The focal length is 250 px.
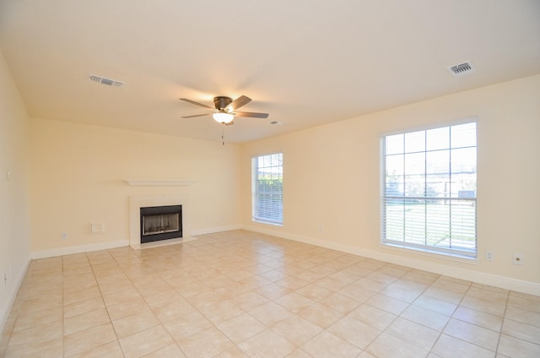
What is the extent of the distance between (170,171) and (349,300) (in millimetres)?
4999

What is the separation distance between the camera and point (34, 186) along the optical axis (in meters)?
4.52

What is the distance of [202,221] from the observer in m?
6.72

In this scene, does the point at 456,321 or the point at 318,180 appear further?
the point at 318,180

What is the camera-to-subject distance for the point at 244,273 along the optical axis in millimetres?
3764

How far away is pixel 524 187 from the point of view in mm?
3035

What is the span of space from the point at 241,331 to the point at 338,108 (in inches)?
137

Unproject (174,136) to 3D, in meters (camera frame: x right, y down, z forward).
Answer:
(-2.39, -1.07, 6.18)

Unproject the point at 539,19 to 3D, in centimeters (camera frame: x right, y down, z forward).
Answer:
(210, -124, 193)

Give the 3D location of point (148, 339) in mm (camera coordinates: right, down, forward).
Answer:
(-1068, 1401, 2166)

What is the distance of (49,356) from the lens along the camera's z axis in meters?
1.94

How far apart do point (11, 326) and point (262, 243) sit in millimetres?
3999

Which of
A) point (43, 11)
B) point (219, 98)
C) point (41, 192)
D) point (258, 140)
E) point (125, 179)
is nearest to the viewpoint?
point (43, 11)

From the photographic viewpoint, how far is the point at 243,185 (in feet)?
24.6

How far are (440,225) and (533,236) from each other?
95cm

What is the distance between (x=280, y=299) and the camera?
2.90 metres

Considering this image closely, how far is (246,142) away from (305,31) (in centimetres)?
525

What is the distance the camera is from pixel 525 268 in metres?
3.01

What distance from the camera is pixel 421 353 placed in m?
1.97

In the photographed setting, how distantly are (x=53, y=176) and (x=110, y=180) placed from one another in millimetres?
936

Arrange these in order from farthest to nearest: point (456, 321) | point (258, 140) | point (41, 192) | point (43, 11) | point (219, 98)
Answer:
point (258, 140)
point (41, 192)
point (219, 98)
point (456, 321)
point (43, 11)

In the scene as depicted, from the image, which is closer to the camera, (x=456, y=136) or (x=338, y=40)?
(x=338, y=40)

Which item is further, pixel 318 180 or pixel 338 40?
pixel 318 180
